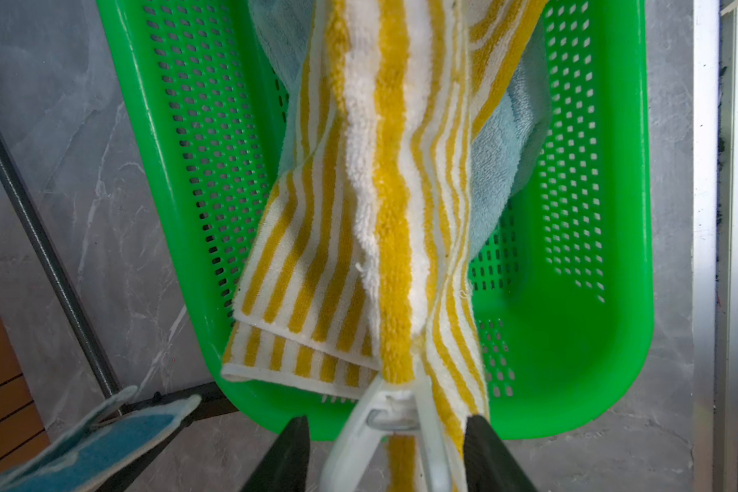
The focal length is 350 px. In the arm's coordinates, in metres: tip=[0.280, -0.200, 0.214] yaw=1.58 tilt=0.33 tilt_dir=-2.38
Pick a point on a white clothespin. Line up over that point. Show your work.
White clothespin: at (387, 418)
Where the gripper would land: (392, 427)
Offset right in the picture: about -0.002 m
Offset up in the picture: about 0.001 m
Picture right, in the arm's axes = (cos(yaw), sin(yaw)) = (cos(1.58), sin(1.58)) = (-0.009, 1.000)
Picture up, in the arm's axes = (-sin(yaw), cos(yaw)) = (-1.000, -0.009)
Move = offset right * picture right + offset up * picture up = -0.002 * (-0.009, 1.000) + 0.001 * (-1.000, -0.009) = (-0.001, -0.002) m
Goal = tip + move = (0.280, -0.200) + (-0.001, -0.002) = (0.279, -0.202) m
Distance to move = sqrt((-0.001)^2 + (-0.002)^2) = 0.002 m
Lined up before the move (within 0.02 m)? 0.002 < 0.02, so yes
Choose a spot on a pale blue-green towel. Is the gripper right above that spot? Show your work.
Pale blue-green towel: at (500, 149)
Where the gripper would land: (392, 427)
Offset right in the picture: about 0.035 m
Offset up in the picture: about 0.072 m
Picture right, in the arm's axes = (cos(yaw), sin(yaw)) = (cos(1.58), sin(1.58)) = (-0.009, 1.000)
Picture up, in the arm's axes = (-sin(yaw), cos(yaw)) = (-1.000, -0.009)
Move = offset right * picture right + offset up * picture up = 0.035 * (-0.009, 1.000) + 0.072 * (-1.000, -0.009) = (-0.072, 0.034) m
Goal = tip + move = (0.280, -0.200) + (-0.072, 0.034) = (0.208, -0.166) m
Distance to move = sqrt((-0.072)^2 + 0.034^2) = 0.080 m
Lined up (within 0.02 m)? 0.080 >= 0.02, so no
